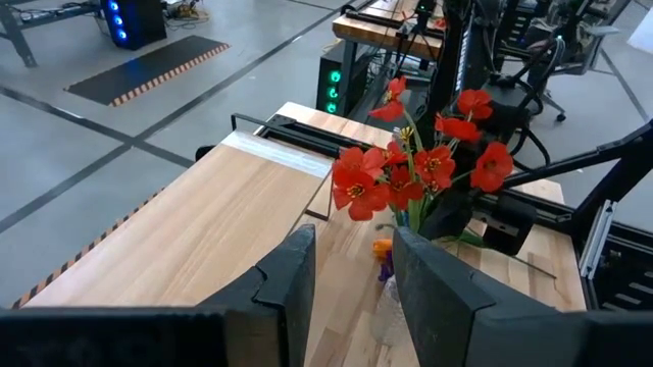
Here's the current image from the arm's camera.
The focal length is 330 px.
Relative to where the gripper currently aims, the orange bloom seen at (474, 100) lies 15.1 cm right and 2.0 cm up.
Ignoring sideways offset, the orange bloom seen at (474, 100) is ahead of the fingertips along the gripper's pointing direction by 27.9 cm.
